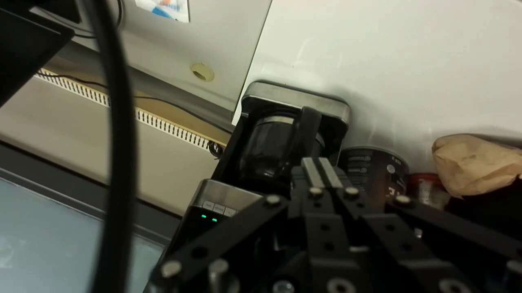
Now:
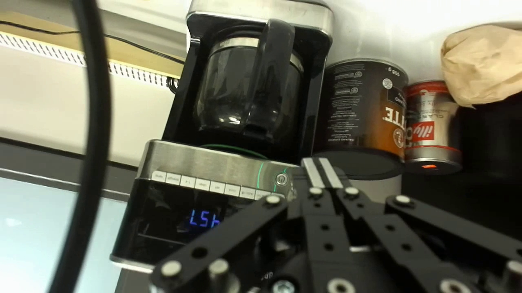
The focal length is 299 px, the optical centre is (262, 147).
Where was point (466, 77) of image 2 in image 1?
[452, 171]
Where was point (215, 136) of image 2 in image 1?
[252, 184]
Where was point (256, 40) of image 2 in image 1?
[291, 119]
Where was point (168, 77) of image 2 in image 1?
[210, 141]
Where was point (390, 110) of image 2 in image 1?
[392, 190]
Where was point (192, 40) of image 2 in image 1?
[242, 113]
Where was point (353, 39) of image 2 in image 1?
[365, 131]
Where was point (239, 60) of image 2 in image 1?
[277, 131]
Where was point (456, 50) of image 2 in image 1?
[443, 149]
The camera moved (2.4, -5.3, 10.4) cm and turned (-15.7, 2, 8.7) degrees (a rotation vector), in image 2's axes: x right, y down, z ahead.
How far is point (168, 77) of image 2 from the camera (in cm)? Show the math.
In image 1: (210, 141)
Lens distortion: small
With the camera's turn undone = (210, 141) rotated by (15.7, -2, -8.7) degrees = (190, 66)
Disparity in x = 190 - 168 = 22 px
Pixels from centre = 190 - 262 = -72 px
Depth = (focal length * move right - pixels from centre * move ahead) / disparity = (299 * 2.4 - (-72) * 10.4) / 22 = (717.6 - (-748.8)) / 22 = 1466.4 / 22 = 66.7 cm
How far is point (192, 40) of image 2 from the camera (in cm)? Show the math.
In image 1: (242, 113)
Lens distortion: small
With the camera's turn undone = (242, 113) rotated by (15.7, -2, -8.7) degrees = (218, 30)
Disparity in x = 218 - 192 = 26 px
Pixels from centre = 218 - 262 = -44 px
Depth = (focal length * move right - pixels from centre * move ahead) / disparity = (299 * 2.4 - (-44) * 10.4) / 26 = (717.6 - (-457.6)) / 26 = 1175.2 / 26 = 45.2 cm
